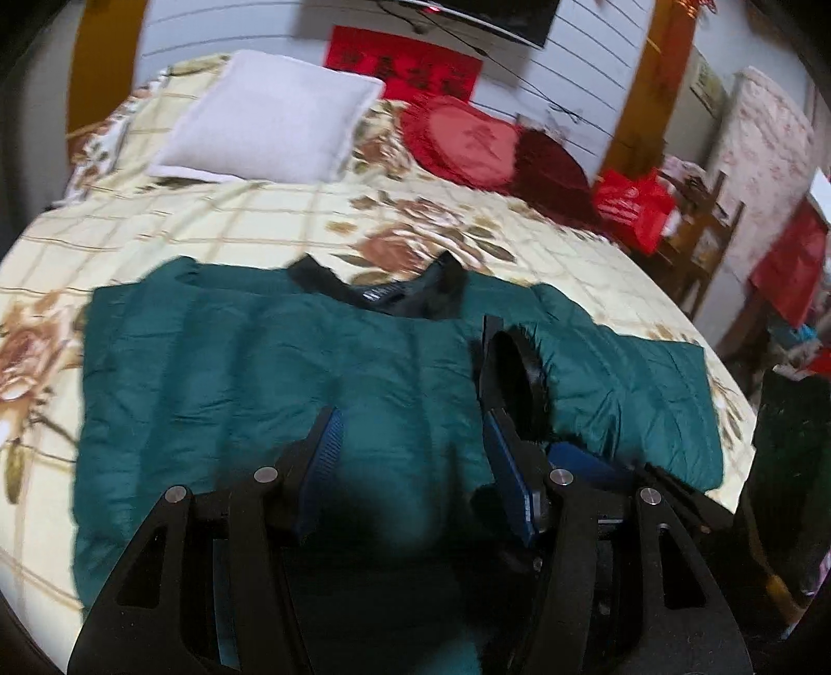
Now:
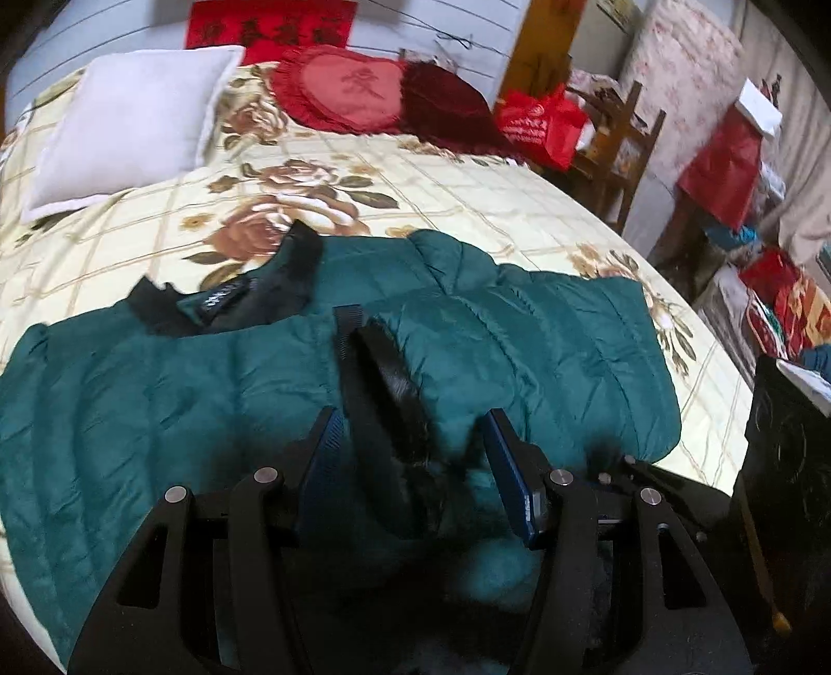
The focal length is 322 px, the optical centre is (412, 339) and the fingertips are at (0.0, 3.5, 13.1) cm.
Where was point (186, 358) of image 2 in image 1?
[368, 325]
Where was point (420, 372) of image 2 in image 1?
[549, 362]
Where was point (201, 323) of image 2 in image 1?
[369, 306]
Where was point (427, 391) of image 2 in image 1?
[552, 377]
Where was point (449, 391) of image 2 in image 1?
[566, 379]
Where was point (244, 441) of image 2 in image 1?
[421, 398]
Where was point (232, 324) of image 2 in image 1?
[399, 314]
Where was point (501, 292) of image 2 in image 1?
[599, 333]
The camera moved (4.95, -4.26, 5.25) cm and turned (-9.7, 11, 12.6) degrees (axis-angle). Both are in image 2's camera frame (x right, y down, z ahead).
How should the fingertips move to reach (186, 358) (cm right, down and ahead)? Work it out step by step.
Match in image 1: (368, 325)
Lens distortion: too large to triangulate
Depth by eye ≈ 14.2 cm
Right of the camera ≈ -12.2 cm
Down from the camera ≈ 1.0 cm
From the fingertips = (right, down, depth) - fingertips = (-12.2, 1.0, 14.2) - (0.0, 3.5, 13.1) = (-12.2, -2.5, 1.1) cm
Between the fingers? no
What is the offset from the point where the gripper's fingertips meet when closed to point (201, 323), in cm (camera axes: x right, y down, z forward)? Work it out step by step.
Match in image 1: (369, 306)
Lens distortion: too large to triangulate
Depth by eye ≈ 18.3 cm
Right of the camera ≈ -14.2 cm
Down from the camera ≈ -1.1 cm
From the fingertips = (right, down, depth) - fingertips = (-14.2, -1.1, 18.3) - (0.0, 3.5, 13.1) = (-14.2, -4.6, 5.2) cm
Between the fingers? no
